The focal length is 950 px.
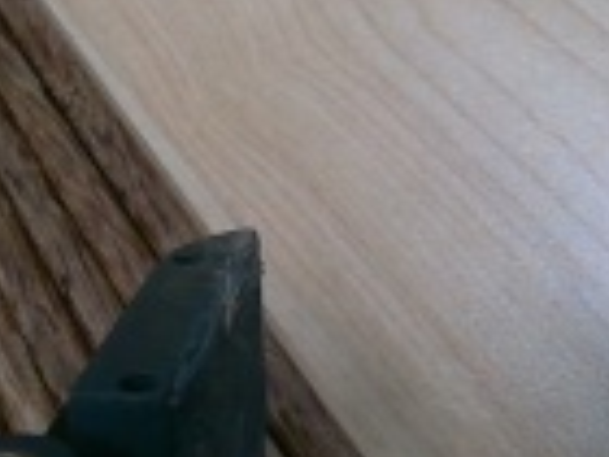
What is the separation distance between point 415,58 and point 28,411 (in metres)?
0.073

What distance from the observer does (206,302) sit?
3.27 inches

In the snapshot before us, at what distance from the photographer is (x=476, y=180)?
0.128 meters

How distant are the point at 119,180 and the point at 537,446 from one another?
6.9 cm

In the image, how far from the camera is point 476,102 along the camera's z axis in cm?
13.4

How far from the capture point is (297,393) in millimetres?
117

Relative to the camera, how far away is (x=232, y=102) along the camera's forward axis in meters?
0.144

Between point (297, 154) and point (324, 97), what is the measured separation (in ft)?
0.034

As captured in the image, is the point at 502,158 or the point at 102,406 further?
the point at 502,158

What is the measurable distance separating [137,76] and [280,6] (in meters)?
0.025

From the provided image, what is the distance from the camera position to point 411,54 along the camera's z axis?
0.141 meters

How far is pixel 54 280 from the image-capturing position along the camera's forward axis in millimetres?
131

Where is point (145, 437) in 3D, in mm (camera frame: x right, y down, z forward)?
(-11, 15, 69)

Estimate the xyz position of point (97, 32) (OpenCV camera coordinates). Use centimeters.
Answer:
(-3.2, -3.1, 15.6)

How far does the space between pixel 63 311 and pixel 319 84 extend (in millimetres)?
49

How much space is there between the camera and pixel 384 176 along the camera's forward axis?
0.431ft

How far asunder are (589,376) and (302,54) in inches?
2.60

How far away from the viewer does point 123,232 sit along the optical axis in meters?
0.131

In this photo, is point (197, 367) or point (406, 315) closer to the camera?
point (197, 367)

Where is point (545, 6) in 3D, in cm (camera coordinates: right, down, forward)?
(3.6, -3.3, 14.1)
